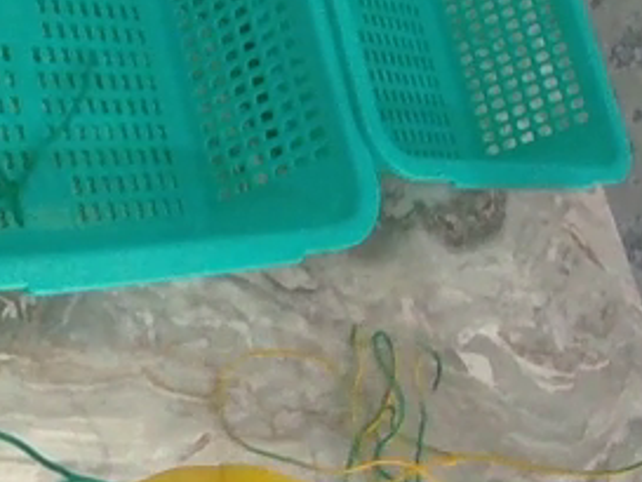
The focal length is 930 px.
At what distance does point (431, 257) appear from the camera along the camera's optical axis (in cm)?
65.3

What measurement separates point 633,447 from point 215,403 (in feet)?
1.252

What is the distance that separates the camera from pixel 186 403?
491 mm

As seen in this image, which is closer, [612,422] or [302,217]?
[302,217]

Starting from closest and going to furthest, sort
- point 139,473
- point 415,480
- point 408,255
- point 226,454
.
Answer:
point 139,473 < point 226,454 < point 415,480 < point 408,255

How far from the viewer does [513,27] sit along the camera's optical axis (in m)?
0.697

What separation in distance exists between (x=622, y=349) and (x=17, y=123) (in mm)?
520

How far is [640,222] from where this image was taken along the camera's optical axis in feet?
2.917

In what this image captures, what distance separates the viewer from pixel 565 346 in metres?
0.723

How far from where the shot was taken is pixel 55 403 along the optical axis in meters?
0.441

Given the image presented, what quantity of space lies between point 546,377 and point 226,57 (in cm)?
34.3

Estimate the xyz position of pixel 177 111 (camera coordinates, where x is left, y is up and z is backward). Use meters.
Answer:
(0.085, 0.076, -0.534)

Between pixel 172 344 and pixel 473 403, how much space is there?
0.234 m

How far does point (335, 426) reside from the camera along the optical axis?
21.83 inches

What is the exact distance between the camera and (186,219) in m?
0.519

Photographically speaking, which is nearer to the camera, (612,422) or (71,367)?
(71,367)

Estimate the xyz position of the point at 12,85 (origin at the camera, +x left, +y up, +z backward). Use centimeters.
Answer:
(16.3, 8.2, -46.8)

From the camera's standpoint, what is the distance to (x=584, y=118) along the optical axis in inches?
26.17

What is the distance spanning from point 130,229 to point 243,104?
0.312ft

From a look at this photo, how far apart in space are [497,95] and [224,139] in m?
0.264

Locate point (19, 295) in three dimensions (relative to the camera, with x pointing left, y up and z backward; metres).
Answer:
(0.149, -0.027, -0.445)

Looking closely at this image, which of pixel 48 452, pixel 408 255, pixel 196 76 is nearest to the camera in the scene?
pixel 48 452

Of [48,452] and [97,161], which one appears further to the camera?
[97,161]
